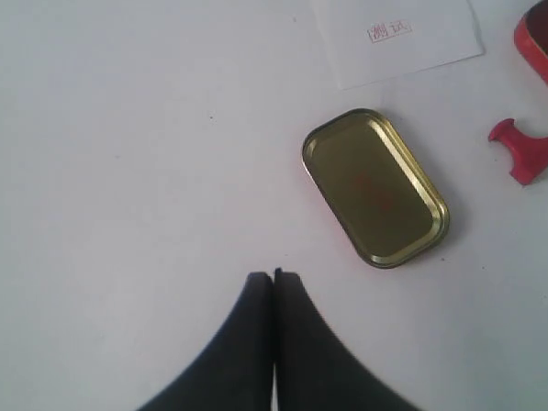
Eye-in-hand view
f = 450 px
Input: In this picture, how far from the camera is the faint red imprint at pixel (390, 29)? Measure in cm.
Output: 42.3 centimeters
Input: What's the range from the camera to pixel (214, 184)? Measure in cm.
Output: 39.0 centimeters
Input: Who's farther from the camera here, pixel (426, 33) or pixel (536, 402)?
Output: pixel (426, 33)
